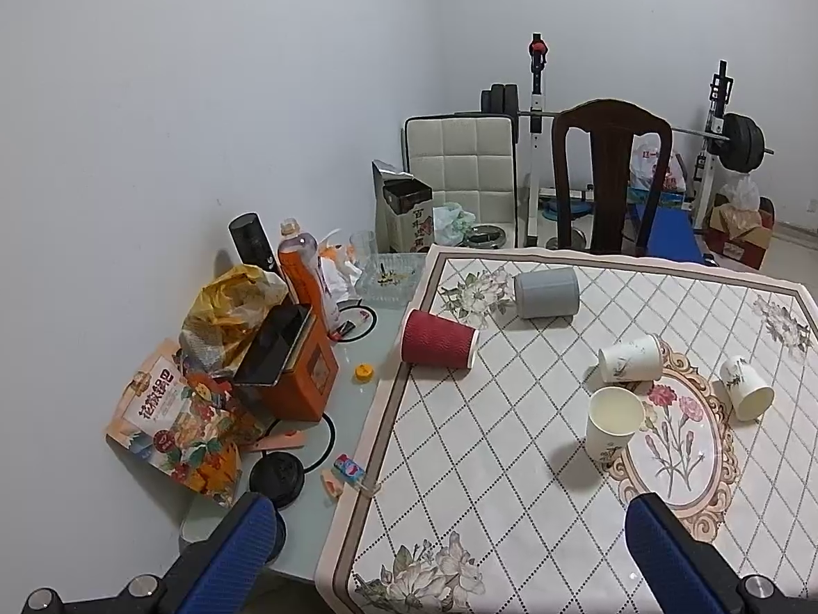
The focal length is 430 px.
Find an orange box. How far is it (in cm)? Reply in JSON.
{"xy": [299, 396], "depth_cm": 60.2}
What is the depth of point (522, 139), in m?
2.085
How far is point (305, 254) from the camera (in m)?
0.651
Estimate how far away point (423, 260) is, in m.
0.863
